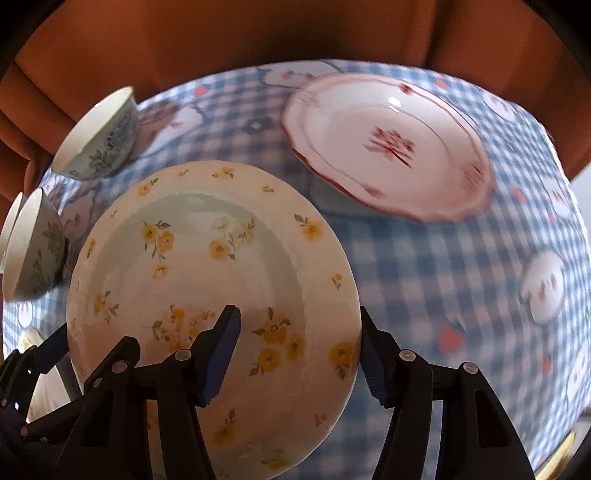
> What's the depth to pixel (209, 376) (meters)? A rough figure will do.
0.07 m.
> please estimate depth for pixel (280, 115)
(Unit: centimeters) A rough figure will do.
19 cm.
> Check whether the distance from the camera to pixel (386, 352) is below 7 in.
Yes.
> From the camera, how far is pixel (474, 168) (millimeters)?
128 mm.
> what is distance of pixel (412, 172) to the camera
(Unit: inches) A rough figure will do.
6 in.
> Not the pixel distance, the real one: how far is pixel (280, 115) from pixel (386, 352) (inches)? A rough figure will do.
8 in.
